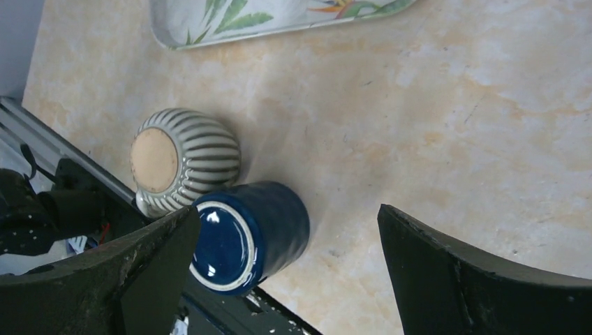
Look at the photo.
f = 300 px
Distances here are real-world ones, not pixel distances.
distance from the spot at (x=315, y=72) to the spot at (x=52, y=252) is roughly 47 centimeters
Looking at the spot at (x=430, y=167) and the spot at (x=52, y=252), the one further back is the spot at (x=52, y=252).
Relative to the camera, the spot at (x=315, y=72) sits at a depth of 28 centimeters.
Seen from the camera, the spot at (x=242, y=115) lies at a depth of 32 centimeters.
